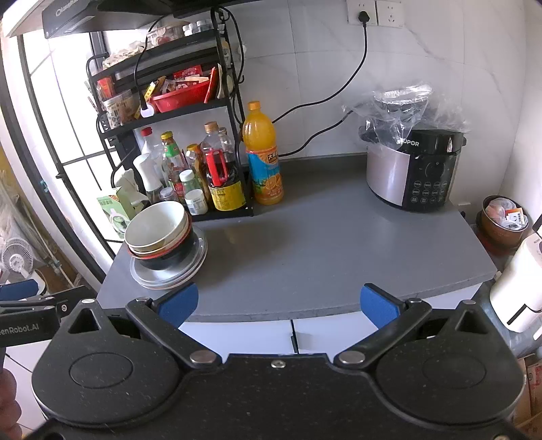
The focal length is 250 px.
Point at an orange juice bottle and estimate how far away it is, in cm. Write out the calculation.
Position in the image: (258, 130)
Endpoints: (247, 154), (277, 150)
Size in pixels = sqrt((277 - 247)^2 + (154 - 150)^2) = 30 px
True size: about 7.7 cm
Depth = focal length * true size / size in pixels = 250 * 7.7 / 30 = 64.2 cm
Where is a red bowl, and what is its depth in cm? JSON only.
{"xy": [170, 101], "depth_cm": 53.0}
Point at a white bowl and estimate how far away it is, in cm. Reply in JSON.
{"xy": [159, 223], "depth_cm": 56.0}
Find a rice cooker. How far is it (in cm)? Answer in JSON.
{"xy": [413, 177], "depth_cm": 53.3}
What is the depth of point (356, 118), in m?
0.73
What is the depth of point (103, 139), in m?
0.57
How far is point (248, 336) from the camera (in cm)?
54.1
